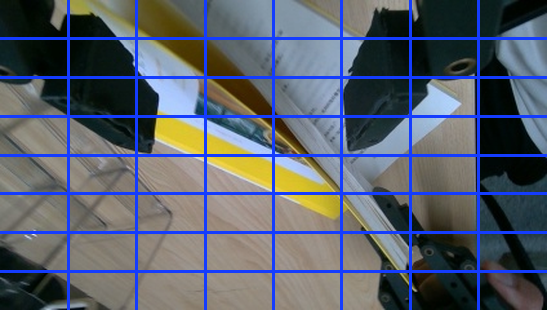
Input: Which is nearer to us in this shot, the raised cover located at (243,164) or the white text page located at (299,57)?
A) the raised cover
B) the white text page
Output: B
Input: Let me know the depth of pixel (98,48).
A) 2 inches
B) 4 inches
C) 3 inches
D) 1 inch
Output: C
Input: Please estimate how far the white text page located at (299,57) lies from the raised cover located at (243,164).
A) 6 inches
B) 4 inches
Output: B
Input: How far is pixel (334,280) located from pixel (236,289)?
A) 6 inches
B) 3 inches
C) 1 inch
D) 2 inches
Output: A
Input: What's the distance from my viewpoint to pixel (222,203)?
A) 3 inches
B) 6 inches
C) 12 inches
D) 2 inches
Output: C
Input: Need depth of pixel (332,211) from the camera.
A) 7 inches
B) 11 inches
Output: B
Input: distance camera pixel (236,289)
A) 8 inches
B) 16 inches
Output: B
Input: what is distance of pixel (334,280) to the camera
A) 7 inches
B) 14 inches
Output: B
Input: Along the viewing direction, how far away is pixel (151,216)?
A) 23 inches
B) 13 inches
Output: B
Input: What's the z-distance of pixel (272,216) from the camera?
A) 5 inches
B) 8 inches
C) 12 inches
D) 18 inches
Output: C
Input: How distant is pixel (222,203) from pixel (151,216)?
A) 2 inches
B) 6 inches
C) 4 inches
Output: C
